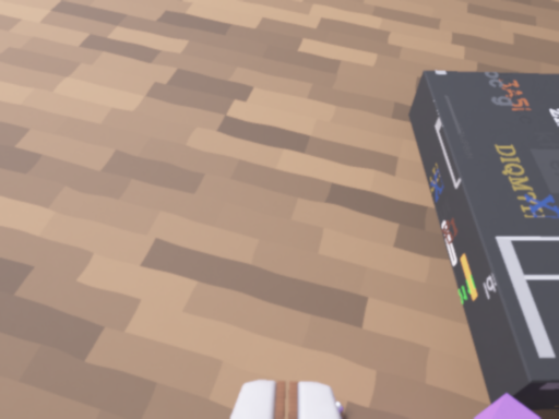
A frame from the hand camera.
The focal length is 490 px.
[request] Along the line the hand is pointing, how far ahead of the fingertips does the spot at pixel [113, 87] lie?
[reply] 23.7 cm.
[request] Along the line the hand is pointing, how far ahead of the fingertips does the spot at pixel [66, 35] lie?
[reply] 28.4 cm.
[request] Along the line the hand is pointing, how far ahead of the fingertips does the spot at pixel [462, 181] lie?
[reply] 13.8 cm.
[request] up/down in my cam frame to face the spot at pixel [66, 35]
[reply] Up.
